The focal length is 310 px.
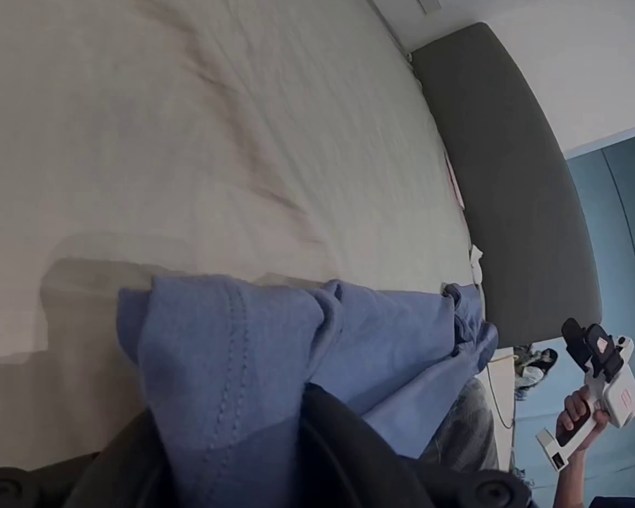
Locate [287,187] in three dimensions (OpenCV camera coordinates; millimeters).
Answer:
(-18, -41, 188)

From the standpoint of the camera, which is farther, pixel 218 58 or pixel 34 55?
pixel 218 58

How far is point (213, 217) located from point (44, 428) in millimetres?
109

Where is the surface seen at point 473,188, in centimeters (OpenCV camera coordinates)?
(67.1, -26.2, 121.5)

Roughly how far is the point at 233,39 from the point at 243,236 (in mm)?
141

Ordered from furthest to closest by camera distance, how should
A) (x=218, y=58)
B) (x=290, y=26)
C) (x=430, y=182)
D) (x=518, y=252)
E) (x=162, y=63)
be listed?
(x=518, y=252)
(x=430, y=182)
(x=290, y=26)
(x=218, y=58)
(x=162, y=63)

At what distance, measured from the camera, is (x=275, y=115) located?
0.193 m

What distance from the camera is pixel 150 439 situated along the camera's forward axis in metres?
0.061

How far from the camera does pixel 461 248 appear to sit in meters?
0.865

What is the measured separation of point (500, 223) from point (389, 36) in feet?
2.810

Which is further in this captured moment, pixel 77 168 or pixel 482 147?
pixel 482 147

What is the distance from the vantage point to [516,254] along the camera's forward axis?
3.566ft

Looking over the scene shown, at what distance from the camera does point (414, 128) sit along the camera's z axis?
0.694 metres

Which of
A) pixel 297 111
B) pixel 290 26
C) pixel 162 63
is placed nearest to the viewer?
pixel 162 63

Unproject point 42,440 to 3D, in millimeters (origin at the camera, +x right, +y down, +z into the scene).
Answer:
(-78, 60, 56)

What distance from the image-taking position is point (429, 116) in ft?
3.831

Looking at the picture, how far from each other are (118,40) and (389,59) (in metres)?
0.843

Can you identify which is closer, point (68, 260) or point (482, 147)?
point (68, 260)

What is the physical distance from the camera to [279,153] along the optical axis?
188 mm

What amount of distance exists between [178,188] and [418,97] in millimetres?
1200

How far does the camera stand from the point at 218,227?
0.135 m

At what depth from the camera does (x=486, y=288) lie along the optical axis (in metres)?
1.136

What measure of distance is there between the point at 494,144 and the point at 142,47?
1413 millimetres
